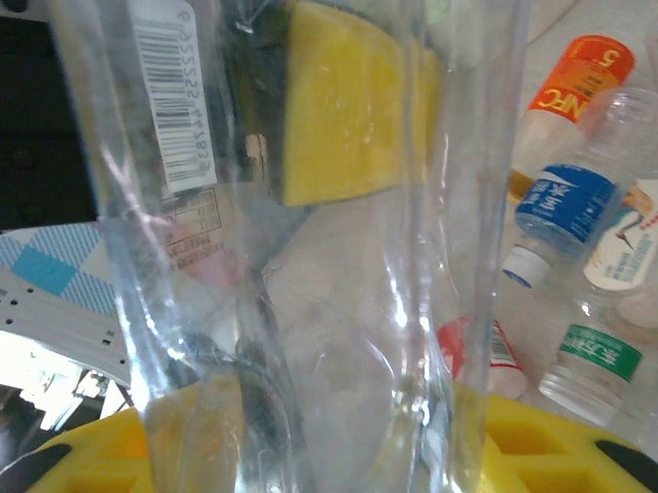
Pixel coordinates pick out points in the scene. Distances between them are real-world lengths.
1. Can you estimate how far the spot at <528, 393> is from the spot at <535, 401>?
That's roughly 0.7 centimeters.
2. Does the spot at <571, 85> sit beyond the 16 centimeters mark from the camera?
Yes
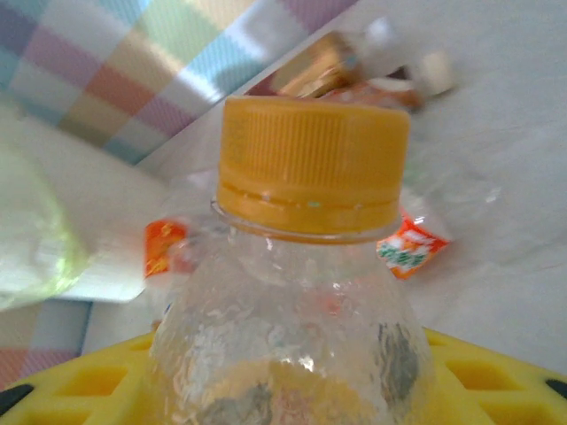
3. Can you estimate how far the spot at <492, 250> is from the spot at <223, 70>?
That's roughly 44.7 centimeters.
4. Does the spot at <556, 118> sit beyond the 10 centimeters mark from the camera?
Yes
